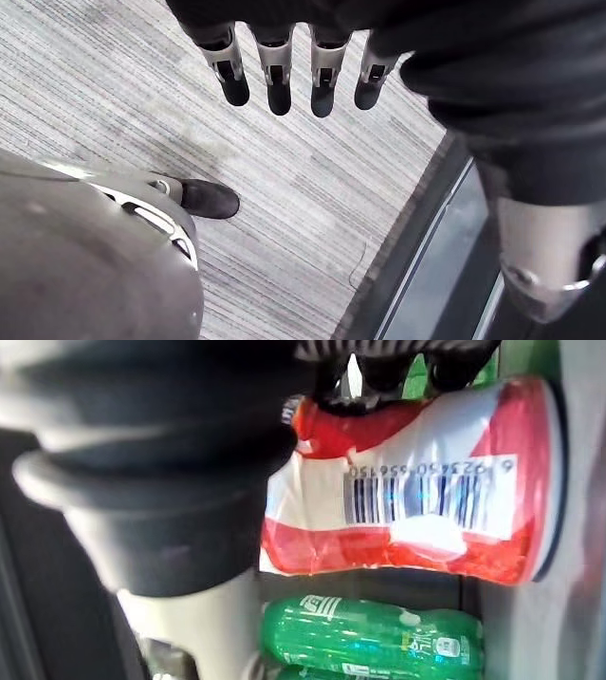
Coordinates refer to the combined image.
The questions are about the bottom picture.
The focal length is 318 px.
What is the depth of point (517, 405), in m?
0.079
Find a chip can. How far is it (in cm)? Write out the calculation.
Pixel: (417, 498)
Edge pixels: (411, 568), (417, 401)
Size in the image = √((417 - 411)² + (568 - 401)²) = 167 px
True size ≈ 4.9 cm
Distance from the camera = focal length × true size / size in the image = 318 × 4.9 / 167 = 9.3 cm
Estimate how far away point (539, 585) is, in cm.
9.8
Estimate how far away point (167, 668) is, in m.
0.073
